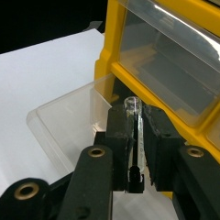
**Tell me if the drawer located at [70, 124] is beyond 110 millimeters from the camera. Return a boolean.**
true

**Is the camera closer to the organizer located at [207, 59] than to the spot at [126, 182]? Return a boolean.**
false

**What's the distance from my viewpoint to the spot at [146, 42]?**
184 millimeters

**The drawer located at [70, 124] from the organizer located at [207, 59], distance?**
175 millimeters

